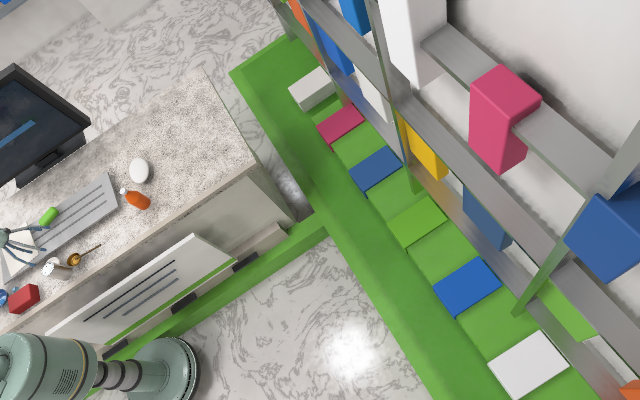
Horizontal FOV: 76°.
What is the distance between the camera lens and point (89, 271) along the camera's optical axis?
1.971 metres

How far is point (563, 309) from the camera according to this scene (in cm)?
129.7

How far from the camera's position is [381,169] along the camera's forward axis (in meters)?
2.427

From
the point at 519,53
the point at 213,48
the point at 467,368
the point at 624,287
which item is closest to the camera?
the point at 519,53

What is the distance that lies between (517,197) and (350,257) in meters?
1.265

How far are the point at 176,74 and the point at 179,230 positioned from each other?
7.447 feet

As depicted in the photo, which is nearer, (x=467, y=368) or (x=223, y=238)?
(x=467, y=368)

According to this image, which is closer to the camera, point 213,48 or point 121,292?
point 121,292

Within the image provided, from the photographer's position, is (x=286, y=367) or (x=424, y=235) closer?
(x=424, y=235)

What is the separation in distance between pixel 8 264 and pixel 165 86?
2.213m

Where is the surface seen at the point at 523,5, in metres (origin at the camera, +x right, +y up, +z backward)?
(0.373, 0.356, -0.754)

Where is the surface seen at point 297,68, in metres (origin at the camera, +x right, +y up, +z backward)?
(-0.170, 0.995, -3.117)

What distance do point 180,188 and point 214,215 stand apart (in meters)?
0.236

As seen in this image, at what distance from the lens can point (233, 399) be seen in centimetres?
249.0

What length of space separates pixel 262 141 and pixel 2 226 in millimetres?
1722

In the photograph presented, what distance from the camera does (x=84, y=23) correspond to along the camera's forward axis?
468.3 centimetres

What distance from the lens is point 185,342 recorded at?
2.532 meters

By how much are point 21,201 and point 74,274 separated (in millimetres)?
696

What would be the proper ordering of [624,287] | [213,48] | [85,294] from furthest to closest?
[213,48] > [85,294] > [624,287]

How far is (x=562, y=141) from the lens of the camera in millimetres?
779

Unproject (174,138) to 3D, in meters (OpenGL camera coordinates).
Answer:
(-0.769, 0.325, -2.177)

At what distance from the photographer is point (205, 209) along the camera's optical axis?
2.091 metres

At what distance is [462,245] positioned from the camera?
84.00 inches
